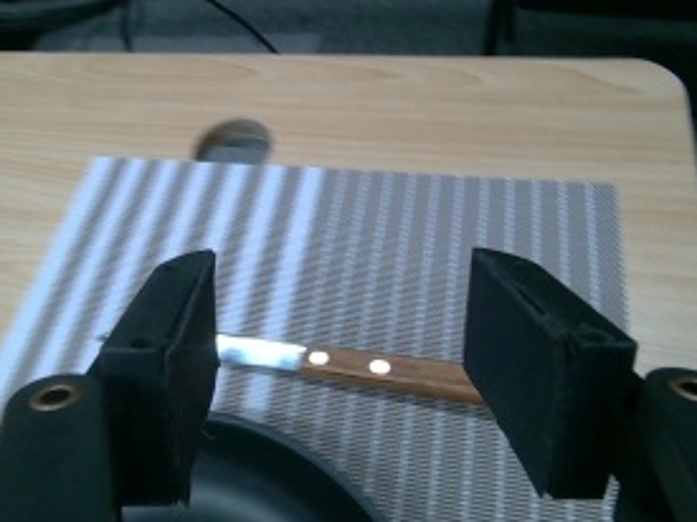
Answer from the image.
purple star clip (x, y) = No purple star clip in this image.
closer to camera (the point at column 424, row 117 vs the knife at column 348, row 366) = The knife at column 348, row 366.
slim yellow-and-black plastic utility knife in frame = N.
